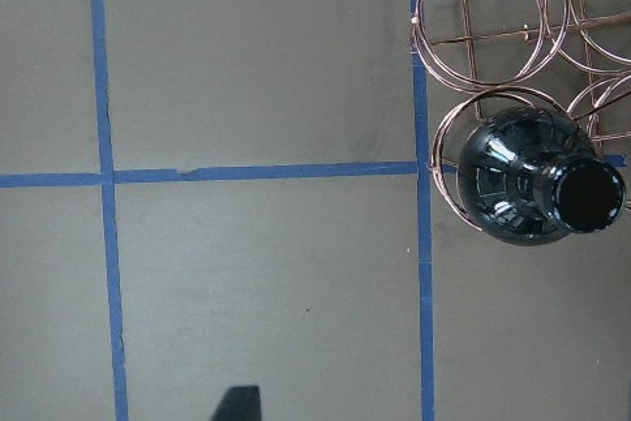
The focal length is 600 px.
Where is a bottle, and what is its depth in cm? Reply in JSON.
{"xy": [511, 164], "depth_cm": 28.1}
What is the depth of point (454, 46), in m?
0.456
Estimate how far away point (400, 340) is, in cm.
47.3
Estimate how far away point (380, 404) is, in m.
0.477
